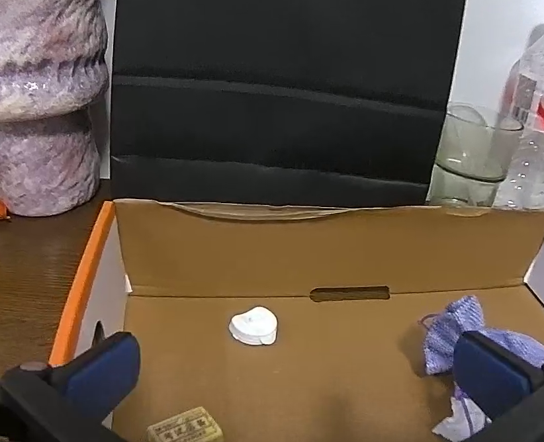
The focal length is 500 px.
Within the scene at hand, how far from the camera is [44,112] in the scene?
13.75 inches

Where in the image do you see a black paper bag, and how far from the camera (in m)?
(293, 22), 0.331 m

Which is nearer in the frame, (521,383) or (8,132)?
(521,383)

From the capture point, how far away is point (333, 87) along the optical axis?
1.147ft

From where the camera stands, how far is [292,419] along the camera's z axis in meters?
0.246

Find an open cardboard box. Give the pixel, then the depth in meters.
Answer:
(334, 248), 0.326 meters

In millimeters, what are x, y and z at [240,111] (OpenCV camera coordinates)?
(-24, -81, 360)

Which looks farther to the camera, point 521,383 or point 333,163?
point 333,163

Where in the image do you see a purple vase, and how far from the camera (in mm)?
[33, 81], 337 mm

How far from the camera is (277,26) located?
332mm

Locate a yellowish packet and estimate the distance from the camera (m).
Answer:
(185, 435), 0.217 m

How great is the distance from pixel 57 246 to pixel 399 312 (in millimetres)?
266

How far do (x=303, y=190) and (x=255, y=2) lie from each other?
0.485 ft

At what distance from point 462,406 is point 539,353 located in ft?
0.184

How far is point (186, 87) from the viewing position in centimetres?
35.1

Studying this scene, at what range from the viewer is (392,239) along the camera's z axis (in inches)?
12.91

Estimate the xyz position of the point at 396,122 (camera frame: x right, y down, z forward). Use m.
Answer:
(0.093, -0.074, 0.357)

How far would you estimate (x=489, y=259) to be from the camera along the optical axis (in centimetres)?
34.9

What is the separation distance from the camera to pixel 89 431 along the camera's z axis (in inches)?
2.85

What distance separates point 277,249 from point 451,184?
0.695 ft

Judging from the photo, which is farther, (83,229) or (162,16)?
(83,229)

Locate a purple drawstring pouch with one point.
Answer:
[446,345]
